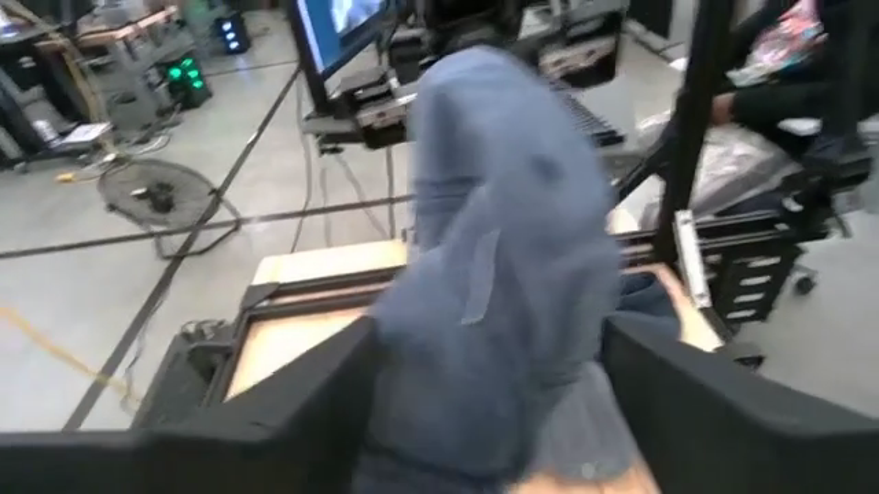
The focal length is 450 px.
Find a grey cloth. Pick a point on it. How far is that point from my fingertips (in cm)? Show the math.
Where the fingertips would meet: at (484, 329), depth ~ 11.0 cm
Grey cloth: at (492, 309), depth ~ 10.4 cm
Ahead = object depth - fingertip depth = 10.4 - 11.0 = -0.6 cm
Right of the fingertips ~ 0.1 cm
Down from the fingertips ~ -0.6 cm
Distance = sqrt(ahead**2 + right**2 + down**2) = sqrt((-0.6)**2 + 0.1**2 + (-0.6)**2) = 0.9 cm
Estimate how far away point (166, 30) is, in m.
4.821
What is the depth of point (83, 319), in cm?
227.7
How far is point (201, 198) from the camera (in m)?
2.537
